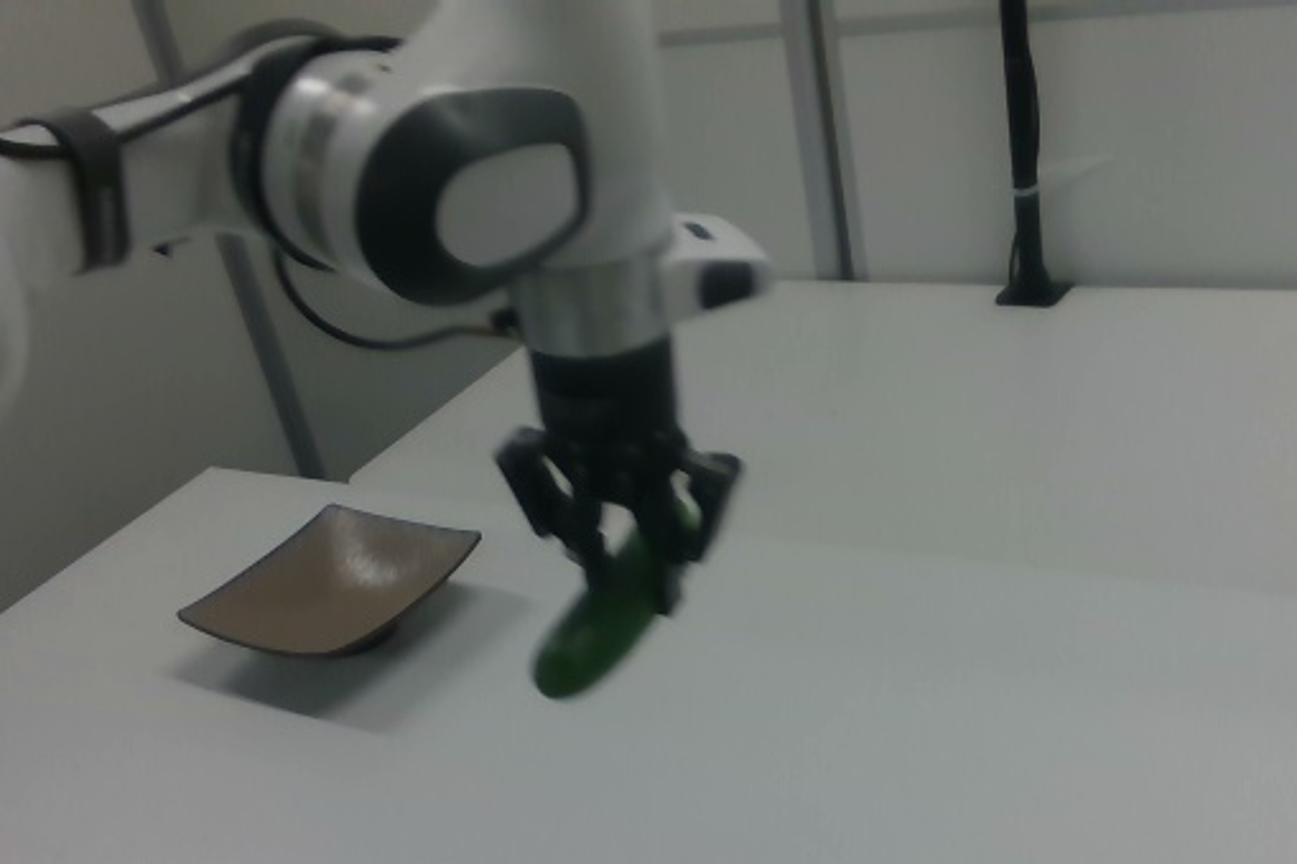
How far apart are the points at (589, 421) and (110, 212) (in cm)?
23.9
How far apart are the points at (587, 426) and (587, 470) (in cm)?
4.5
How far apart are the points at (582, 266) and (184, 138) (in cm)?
17.9
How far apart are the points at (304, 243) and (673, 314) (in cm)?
17.7
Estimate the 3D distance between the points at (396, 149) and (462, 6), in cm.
7.6
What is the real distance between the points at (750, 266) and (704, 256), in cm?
2.7
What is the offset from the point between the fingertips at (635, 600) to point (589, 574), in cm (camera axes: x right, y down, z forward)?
-2.5, -1.4, -1.5
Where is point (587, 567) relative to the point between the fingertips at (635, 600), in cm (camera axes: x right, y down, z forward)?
-2.6, -1.8, -1.8
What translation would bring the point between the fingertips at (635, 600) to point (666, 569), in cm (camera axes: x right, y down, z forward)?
1.8, -1.7, -3.3
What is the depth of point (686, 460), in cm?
80.5
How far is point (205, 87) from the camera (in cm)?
67.4
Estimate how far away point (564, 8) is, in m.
0.644
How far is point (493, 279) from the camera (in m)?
0.658
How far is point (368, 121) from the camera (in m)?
0.619
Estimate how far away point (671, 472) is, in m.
0.806
